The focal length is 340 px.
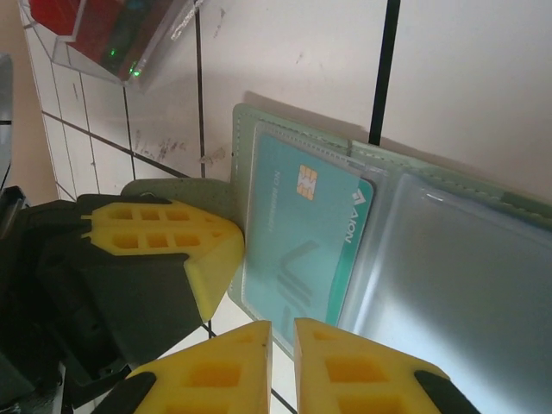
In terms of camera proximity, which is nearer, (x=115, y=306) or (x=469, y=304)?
(x=469, y=304)

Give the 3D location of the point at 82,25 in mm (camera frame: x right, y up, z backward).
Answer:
(-96, 92, -167)

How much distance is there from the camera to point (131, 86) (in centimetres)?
21.0

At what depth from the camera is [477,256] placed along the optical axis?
0.279 feet

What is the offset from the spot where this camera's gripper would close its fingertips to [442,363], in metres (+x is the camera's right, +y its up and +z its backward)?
(0.046, -0.010, -0.005)

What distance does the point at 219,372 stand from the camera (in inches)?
2.81

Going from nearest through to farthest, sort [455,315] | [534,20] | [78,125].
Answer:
[534,20]
[455,315]
[78,125]

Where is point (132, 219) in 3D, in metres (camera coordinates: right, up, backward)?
(-0.060, -0.004, -0.141)

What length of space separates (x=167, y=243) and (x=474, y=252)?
4.06 inches

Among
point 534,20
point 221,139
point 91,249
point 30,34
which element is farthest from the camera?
point 30,34

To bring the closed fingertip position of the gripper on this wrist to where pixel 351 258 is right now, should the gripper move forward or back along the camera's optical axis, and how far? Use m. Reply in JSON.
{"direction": "forward", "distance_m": 0.021}

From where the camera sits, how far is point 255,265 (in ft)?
0.518

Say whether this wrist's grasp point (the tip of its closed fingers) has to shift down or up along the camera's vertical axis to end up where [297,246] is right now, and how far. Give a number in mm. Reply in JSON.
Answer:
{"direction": "up", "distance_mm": 21}

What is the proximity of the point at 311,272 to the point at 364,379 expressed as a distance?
60 millimetres

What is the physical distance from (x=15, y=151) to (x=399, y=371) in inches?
24.25

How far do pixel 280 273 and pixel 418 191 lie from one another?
70 millimetres

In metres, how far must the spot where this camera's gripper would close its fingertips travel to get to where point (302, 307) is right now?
0.047

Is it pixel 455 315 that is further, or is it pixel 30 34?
pixel 30 34

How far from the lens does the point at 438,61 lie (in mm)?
86

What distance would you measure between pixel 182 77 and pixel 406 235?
0.140 meters

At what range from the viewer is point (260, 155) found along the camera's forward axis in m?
0.140

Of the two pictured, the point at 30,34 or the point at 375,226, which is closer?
the point at 375,226

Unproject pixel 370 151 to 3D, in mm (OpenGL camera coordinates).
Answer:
(29, 18, -105)

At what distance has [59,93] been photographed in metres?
0.364

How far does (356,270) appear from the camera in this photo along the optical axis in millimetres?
113

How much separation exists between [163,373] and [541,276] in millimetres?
84

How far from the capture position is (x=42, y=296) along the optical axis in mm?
115
